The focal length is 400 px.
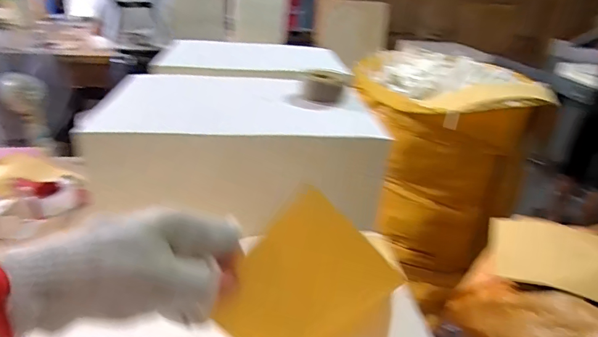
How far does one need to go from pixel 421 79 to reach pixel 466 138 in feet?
1.391

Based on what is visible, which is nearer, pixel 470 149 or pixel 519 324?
pixel 519 324

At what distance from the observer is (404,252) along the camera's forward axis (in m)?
1.866

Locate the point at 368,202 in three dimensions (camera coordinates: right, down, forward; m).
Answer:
(0.094, 0.045, 0.538)

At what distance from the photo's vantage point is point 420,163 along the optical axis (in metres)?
1.718

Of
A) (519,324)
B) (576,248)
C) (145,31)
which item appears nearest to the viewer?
(519,324)

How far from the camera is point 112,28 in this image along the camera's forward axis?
2308 mm

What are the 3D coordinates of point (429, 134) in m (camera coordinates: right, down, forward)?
(0.530, -0.137, 1.632)

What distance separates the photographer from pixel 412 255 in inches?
73.34

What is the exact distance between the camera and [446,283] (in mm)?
1846

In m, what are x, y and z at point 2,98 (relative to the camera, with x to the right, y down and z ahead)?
(-1.019, -0.241, 1.382)

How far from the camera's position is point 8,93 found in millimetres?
1370

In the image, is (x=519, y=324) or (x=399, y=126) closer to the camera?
(x=519, y=324)

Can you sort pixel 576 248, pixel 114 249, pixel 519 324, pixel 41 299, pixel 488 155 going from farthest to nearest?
pixel 488 155
pixel 576 248
pixel 519 324
pixel 114 249
pixel 41 299

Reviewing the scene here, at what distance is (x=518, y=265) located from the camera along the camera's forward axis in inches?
52.74

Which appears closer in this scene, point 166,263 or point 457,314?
point 166,263

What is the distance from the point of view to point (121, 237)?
21.7 cm

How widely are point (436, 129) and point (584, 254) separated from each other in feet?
2.110

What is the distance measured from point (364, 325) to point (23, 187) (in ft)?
3.728

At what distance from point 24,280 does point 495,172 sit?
1700 millimetres

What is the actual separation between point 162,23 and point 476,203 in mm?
2002

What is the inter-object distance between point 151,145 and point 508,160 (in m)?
1.559

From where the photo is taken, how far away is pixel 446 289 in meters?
1.856
